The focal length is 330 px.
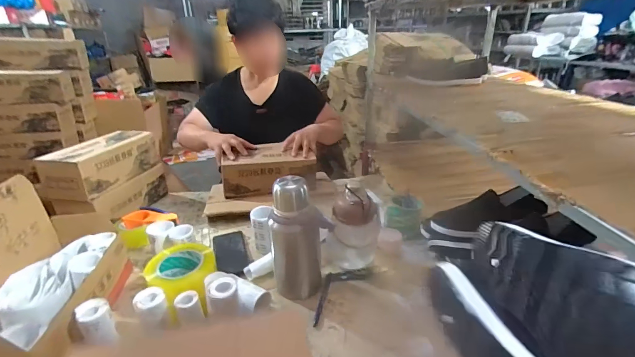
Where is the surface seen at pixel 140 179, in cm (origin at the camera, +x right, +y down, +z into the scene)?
(-56.7, 0.3, 104.9)

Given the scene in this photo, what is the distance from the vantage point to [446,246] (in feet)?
2.165

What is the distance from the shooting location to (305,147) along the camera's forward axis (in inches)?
43.60

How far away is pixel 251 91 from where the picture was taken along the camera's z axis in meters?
1.314

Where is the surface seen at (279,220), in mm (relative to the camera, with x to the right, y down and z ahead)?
(-71, 77, 609)

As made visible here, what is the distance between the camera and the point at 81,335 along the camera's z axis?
52.5 centimetres

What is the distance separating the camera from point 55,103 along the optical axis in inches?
52.54

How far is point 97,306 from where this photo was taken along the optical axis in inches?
20.99

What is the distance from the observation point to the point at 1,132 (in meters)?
1.310

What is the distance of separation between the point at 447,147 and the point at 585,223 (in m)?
1.052

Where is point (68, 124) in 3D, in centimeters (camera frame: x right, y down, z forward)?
(-107.2, -23.3, 141.2)

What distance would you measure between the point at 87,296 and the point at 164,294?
153 millimetres

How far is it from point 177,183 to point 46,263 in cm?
107.6

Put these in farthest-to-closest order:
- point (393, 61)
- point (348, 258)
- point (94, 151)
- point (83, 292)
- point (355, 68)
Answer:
1. point (355, 68)
2. point (393, 61)
3. point (94, 151)
4. point (348, 258)
5. point (83, 292)

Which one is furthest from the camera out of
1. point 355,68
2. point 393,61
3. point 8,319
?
point 355,68

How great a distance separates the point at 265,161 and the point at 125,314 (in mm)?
571

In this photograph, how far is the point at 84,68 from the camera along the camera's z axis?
4.820 feet

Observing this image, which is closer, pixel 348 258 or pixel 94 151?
pixel 348 258

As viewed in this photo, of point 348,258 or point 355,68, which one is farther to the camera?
point 355,68

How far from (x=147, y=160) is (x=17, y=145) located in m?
0.682

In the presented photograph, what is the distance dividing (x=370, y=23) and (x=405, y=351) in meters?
1.192

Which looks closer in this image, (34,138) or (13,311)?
(13,311)

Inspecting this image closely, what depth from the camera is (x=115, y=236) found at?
2.378 feet
